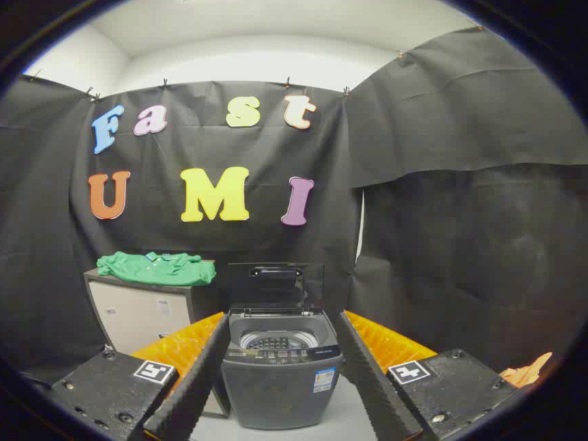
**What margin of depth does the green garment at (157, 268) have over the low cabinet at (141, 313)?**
11.2 centimeters.

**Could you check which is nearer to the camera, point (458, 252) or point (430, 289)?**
Point (458, 252).

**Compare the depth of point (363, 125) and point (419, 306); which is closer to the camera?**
Point (419, 306).

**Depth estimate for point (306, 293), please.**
77.7 centimeters.

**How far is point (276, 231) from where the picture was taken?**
116.4 centimeters.

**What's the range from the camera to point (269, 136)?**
112.2 centimeters.

